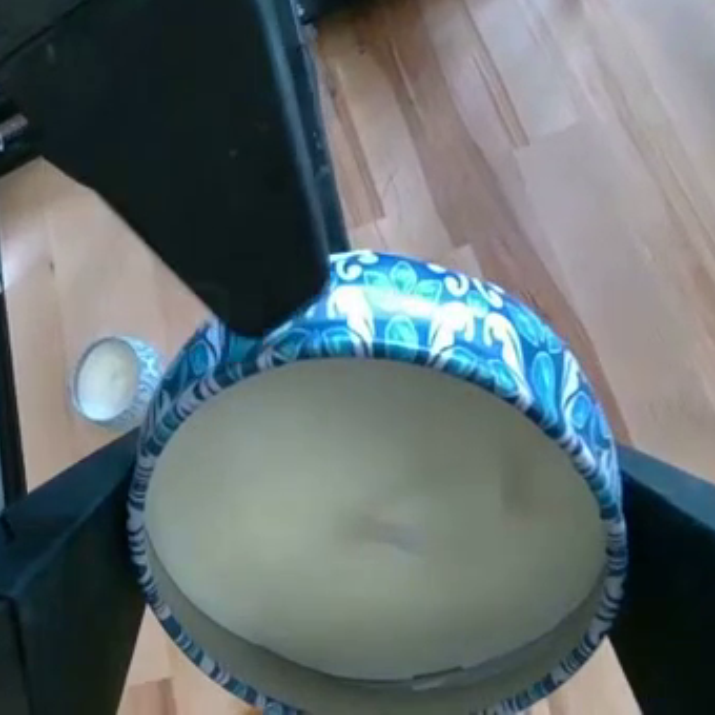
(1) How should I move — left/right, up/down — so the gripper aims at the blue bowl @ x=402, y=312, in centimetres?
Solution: Go 0.1 centimetres to the right and 3.0 centimetres up.
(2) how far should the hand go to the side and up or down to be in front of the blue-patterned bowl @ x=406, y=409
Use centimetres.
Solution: Jog 0.2 centimetres to the right and 1.6 centimetres up.
